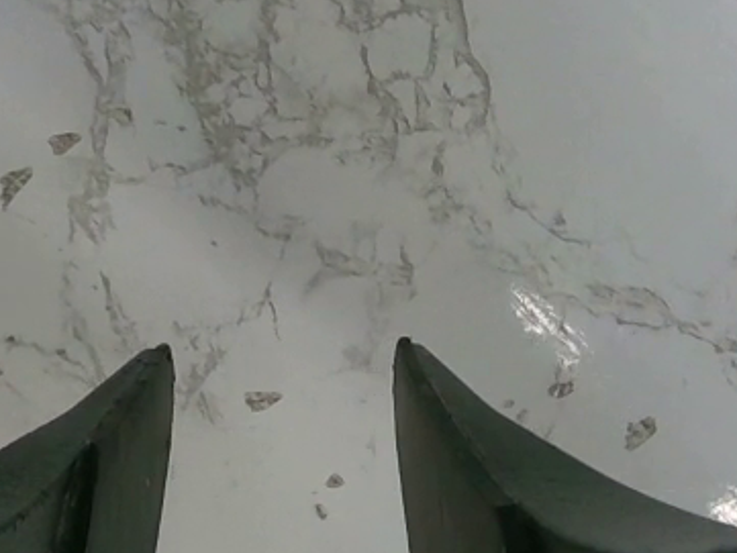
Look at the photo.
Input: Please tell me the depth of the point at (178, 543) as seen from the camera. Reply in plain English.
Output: The estimated depth of the point at (178, 543) from the camera is 25.2 cm.
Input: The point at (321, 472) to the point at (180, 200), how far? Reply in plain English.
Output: The estimated distance from the point at (180, 200) to the point at (321, 472) is 9.0 cm.
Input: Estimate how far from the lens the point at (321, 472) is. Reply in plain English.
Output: The distance between the lens and the point at (321, 472) is 23.8 cm.
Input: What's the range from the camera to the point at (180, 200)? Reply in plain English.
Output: From where the picture was taken, the point at (180, 200) is about 20.9 cm away.
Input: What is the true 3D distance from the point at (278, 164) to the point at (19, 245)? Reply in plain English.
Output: Taking depth into account, the point at (278, 164) and the point at (19, 245) are 7.9 cm apart.
